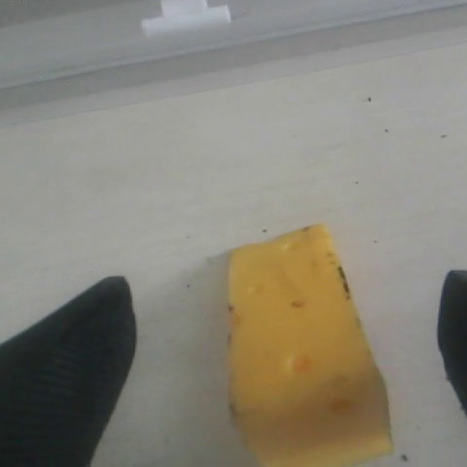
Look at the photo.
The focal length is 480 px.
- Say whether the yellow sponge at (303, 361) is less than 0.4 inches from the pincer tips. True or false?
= False
